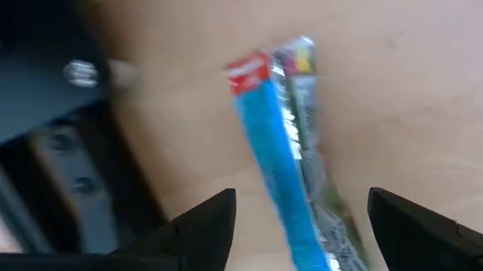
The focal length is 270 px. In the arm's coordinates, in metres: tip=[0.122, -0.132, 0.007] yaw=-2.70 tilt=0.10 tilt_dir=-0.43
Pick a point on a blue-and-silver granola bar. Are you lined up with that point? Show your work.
Blue-and-silver granola bar: at (286, 158)
Where the gripper would land: (293, 199)
Gap right in the image ≈ -0.003 m
Gap up in the image ≈ 0.018 m
Image right, in the arm's axes = (cos(yaw), sin(yaw)) = (cos(-2.70), sin(-2.70)) = (-0.904, -0.427)
Image up, in the arm's axes = (-sin(yaw), cos(yaw)) = (0.427, -0.904)
Move = gap right * image right + gap up * image up = -0.003 * (-0.904, -0.427) + 0.018 * (0.427, -0.904) = (0.010, -0.015) m
Target = tip + move = (0.122, -0.132) + (0.010, -0.015) = (0.132, -0.147) m
Length of the move = sqrt(0.010^2 + (-0.015)^2) = 0.018 m
Lined up (within 0.02 m)? 0.018 < 0.02, so yes
